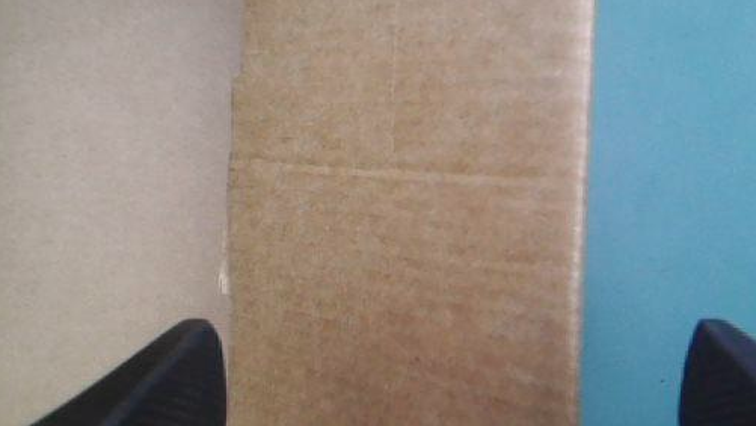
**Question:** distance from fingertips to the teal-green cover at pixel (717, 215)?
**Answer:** approximately 16.7 centimeters

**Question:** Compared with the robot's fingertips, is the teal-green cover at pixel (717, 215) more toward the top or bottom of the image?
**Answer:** top

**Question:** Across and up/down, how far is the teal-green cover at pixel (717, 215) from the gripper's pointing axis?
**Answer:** right: 9.3 centimeters, down: 3.1 centimeters

